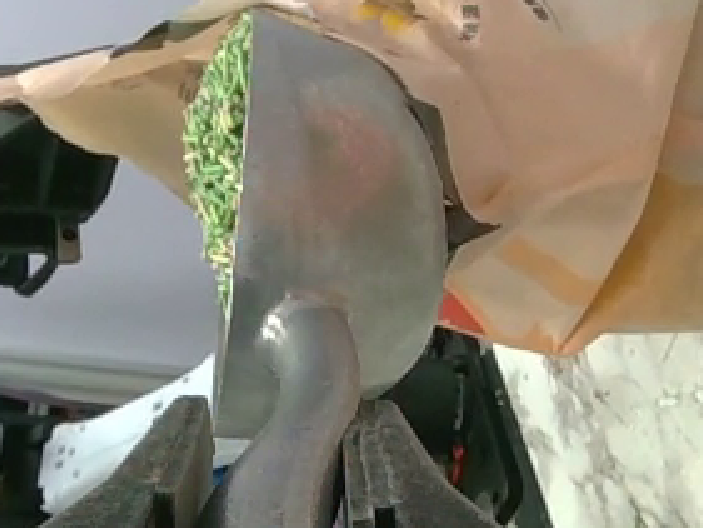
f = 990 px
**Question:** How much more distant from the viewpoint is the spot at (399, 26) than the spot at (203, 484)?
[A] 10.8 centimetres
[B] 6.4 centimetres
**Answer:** [A] 10.8 centimetres

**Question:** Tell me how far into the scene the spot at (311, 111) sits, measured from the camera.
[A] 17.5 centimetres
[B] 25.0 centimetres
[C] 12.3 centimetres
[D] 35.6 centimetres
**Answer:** [A] 17.5 centimetres

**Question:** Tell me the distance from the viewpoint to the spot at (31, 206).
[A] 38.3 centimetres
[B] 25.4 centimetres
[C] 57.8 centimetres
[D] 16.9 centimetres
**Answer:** [A] 38.3 centimetres

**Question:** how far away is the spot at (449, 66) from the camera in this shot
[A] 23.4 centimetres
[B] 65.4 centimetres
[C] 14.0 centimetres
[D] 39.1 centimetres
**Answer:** [A] 23.4 centimetres

